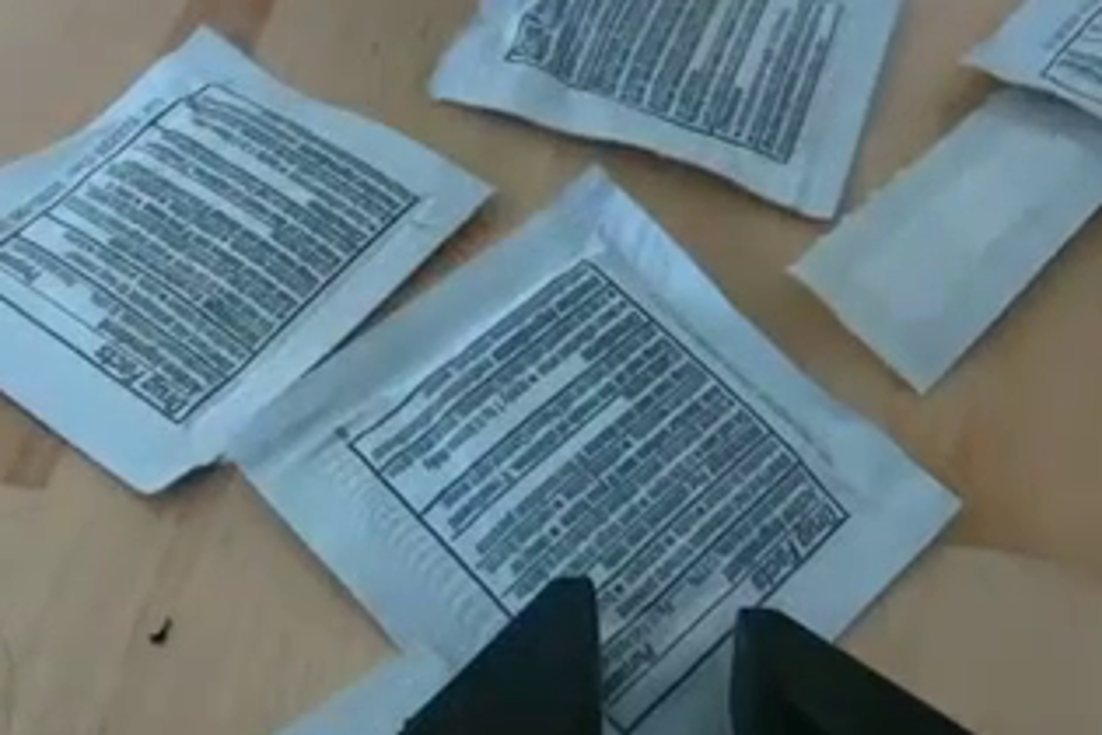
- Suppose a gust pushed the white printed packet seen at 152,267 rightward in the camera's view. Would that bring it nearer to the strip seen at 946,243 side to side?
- yes
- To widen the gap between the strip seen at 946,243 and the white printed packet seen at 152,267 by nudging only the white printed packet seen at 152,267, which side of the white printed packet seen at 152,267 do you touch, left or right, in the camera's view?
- right
